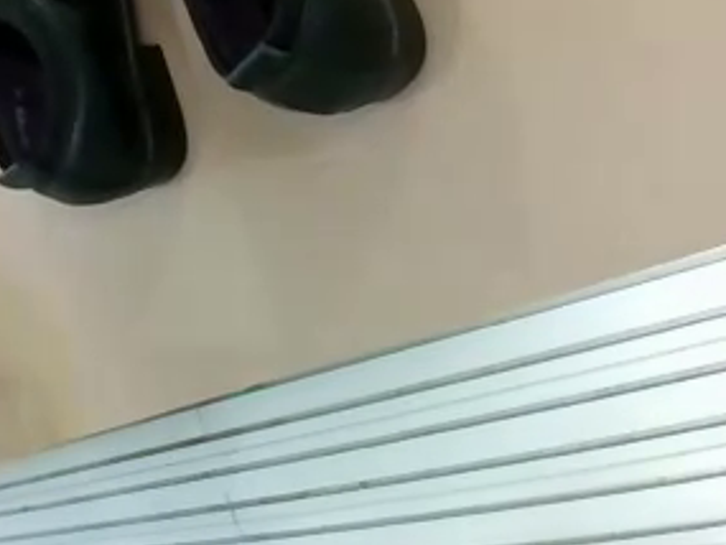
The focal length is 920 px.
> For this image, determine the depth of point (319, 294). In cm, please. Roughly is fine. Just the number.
48
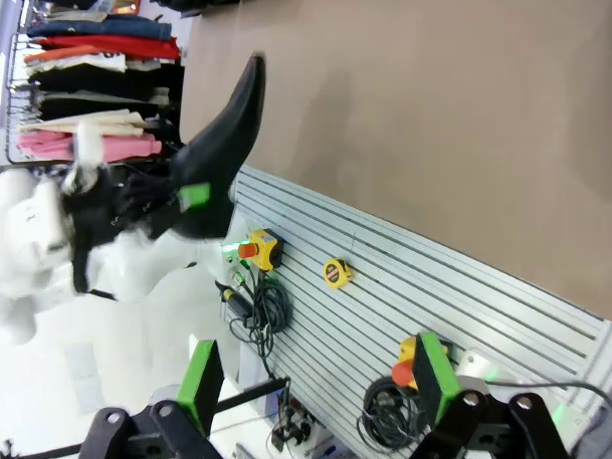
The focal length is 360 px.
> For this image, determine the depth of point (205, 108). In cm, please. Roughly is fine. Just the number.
86
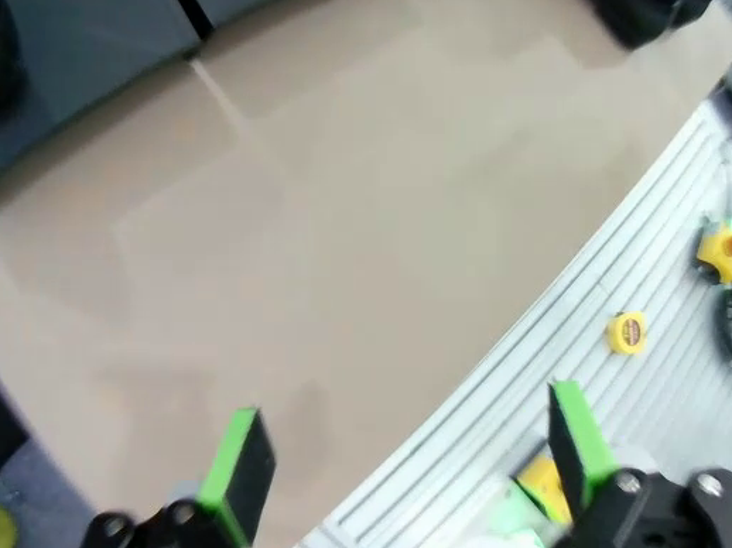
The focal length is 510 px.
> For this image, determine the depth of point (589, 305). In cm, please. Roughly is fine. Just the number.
66
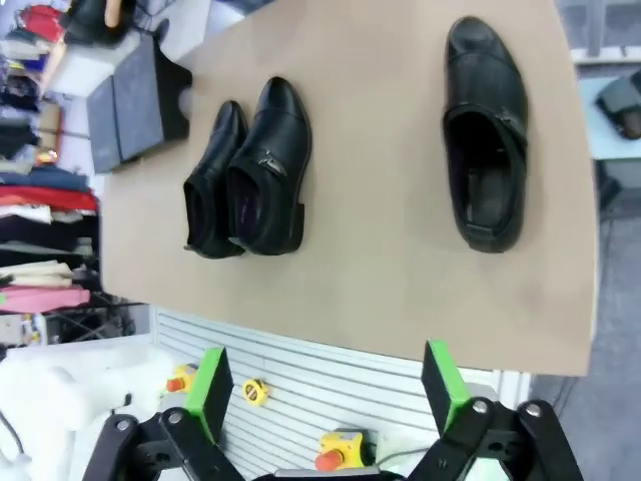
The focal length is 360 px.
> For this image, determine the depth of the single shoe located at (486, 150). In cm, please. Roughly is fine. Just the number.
32
